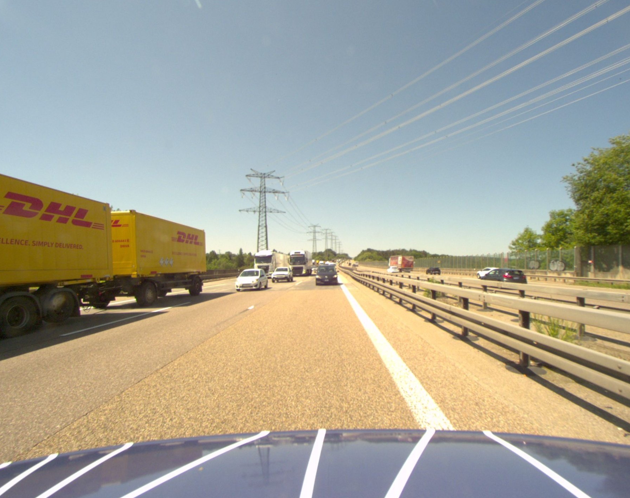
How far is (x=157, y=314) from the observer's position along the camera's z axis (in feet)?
40.1

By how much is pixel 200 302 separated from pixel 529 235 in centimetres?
4497

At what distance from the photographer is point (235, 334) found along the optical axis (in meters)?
7.93

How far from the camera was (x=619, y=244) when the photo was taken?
2872cm

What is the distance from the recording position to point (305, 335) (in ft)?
25.1

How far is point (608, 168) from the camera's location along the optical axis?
30.9 m

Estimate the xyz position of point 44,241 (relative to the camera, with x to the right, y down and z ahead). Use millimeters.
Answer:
(-7393, -173, 8996)

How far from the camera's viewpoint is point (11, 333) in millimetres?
7913

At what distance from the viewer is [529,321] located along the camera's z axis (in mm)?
4061

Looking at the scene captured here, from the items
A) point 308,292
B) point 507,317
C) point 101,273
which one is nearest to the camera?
point 507,317

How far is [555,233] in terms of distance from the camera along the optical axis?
3862cm

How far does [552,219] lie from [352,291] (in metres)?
32.8

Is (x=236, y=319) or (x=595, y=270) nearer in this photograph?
(x=236, y=319)

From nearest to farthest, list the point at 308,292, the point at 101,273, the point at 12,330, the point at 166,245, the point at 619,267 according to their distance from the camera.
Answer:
the point at 12,330 < the point at 101,273 < the point at 166,245 < the point at 308,292 < the point at 619,267

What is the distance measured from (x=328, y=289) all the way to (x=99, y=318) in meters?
12.9

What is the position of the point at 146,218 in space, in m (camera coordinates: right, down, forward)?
(-7.23, -1.24, 14.09)

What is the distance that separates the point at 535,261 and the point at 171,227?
3986 cm

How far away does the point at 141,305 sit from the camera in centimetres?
1374

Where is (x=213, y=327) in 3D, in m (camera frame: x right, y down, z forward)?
(-2.91, 2.26, 9.17)

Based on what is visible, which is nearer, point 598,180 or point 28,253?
point 28,253

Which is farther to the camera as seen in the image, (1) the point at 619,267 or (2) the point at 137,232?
(1) the point at 619,267

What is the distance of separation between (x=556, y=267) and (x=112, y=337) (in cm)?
4061

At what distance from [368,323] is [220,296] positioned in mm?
11985
